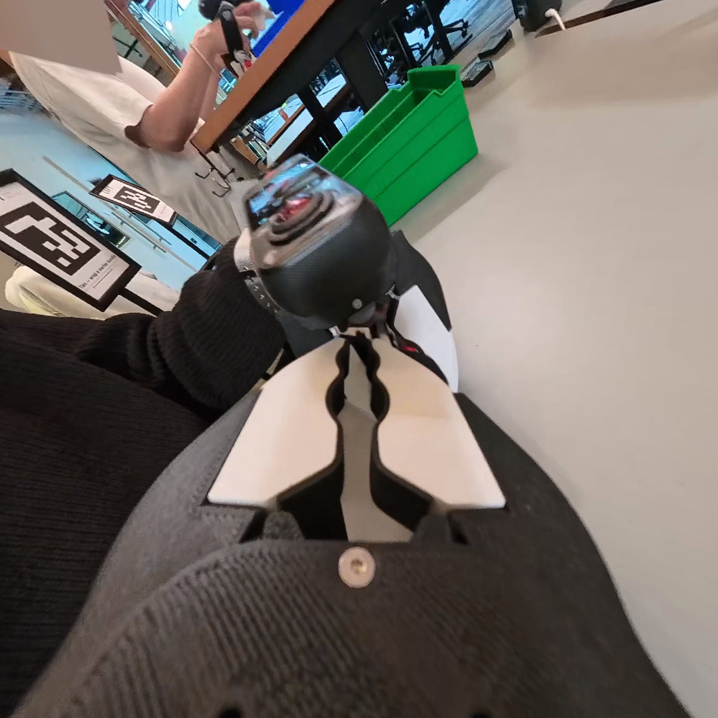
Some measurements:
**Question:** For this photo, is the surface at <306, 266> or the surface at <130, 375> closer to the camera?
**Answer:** The surface at <306, 266> is nearer the lens.

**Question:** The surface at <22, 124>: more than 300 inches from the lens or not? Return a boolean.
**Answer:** False

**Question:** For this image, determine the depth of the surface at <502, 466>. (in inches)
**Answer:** About 2.9 inches.

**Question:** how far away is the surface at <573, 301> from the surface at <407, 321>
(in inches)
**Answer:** Close to 5.3 inches.

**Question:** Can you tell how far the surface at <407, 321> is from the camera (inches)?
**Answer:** I'd estimate 7.5 inches.

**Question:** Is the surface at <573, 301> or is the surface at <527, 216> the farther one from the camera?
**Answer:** The surface at <527, 216> is deeper.

